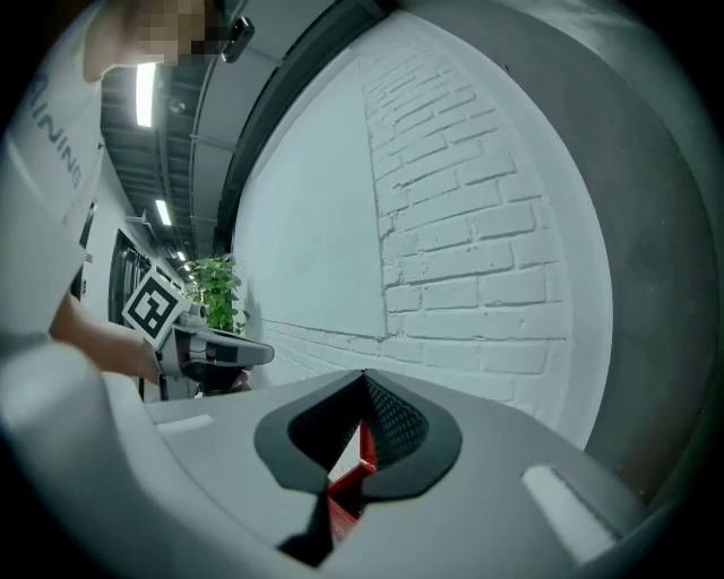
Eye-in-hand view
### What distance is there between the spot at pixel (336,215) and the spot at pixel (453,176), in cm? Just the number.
37.7

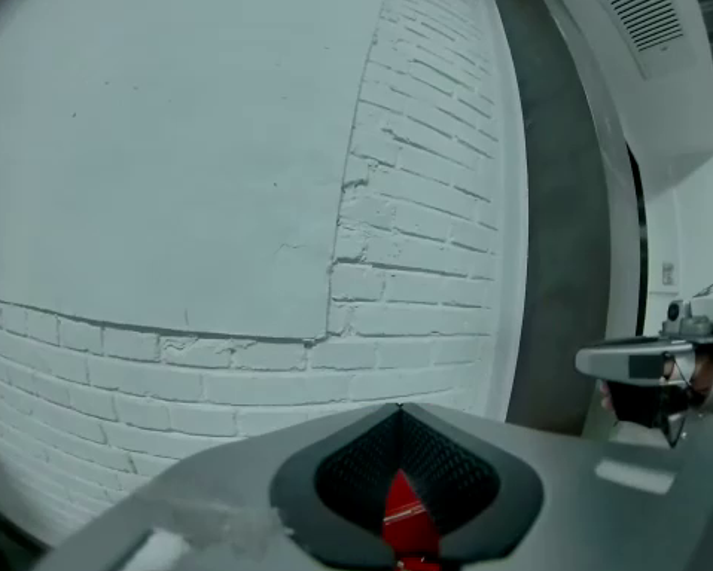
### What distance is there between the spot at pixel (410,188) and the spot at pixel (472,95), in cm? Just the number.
35.3

